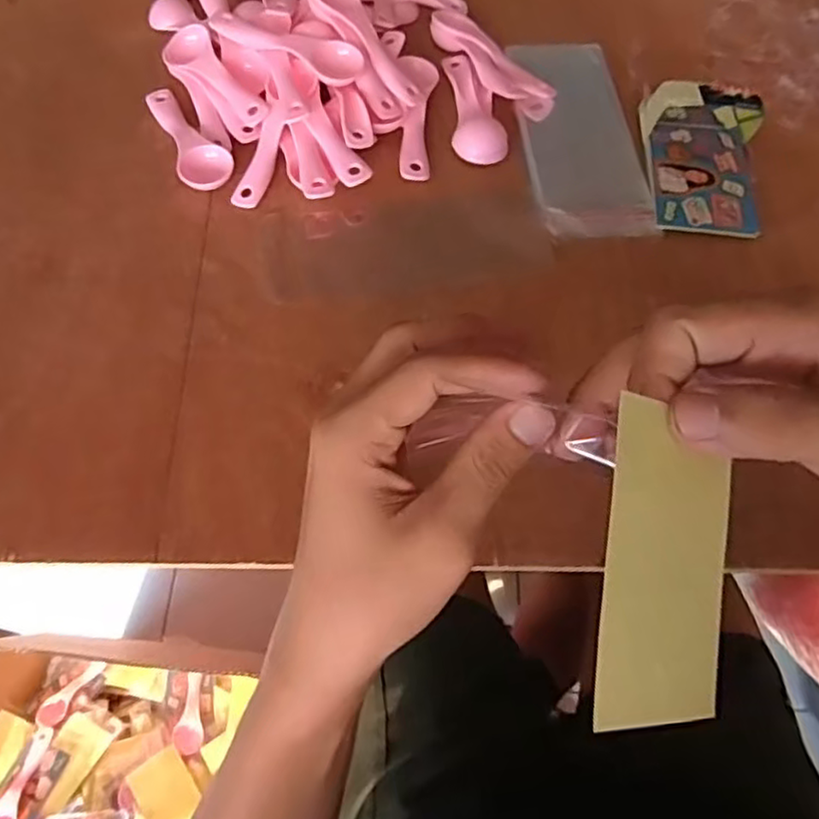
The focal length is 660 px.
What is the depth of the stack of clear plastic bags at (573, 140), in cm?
45.6
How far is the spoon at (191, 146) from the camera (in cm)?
45.5
